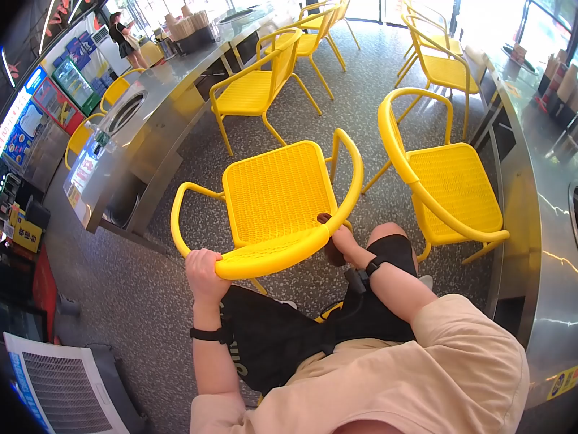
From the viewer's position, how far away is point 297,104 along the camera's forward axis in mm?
1630

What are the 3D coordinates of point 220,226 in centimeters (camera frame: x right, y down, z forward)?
(-42.2, 6.3, 132.8)

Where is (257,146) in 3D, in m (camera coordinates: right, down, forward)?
(-0.228, -0.499, 1.523)

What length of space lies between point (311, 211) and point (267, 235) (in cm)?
17.8

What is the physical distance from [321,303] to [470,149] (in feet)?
3.421

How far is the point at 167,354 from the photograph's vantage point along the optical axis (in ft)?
3.425

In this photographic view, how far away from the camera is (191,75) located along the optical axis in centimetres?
99.3

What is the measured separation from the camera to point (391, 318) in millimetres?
485

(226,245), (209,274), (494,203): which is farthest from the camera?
(226,245)

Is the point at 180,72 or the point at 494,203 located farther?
the point at 180,72

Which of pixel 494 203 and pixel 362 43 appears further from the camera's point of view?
pixel 362 43

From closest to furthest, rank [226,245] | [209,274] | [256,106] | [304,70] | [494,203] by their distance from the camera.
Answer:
1. [209,274]
2. [494,203]
3. [256,106]
4. [226,245]
5. [304,70]

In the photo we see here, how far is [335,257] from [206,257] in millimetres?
377

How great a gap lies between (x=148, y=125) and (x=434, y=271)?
1.720 metres

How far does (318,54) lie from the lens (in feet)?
6.376

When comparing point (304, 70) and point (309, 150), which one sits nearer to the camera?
point (309, 150)

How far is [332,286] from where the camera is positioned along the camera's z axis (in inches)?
42.41

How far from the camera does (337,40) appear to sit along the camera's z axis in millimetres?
2081

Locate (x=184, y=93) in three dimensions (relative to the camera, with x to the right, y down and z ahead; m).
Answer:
(-0.606, -0.681, 1.014)

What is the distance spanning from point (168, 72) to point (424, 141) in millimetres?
2121

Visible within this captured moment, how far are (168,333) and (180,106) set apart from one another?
1352mm

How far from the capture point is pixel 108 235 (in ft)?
5.184

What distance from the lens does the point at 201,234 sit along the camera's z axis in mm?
1333
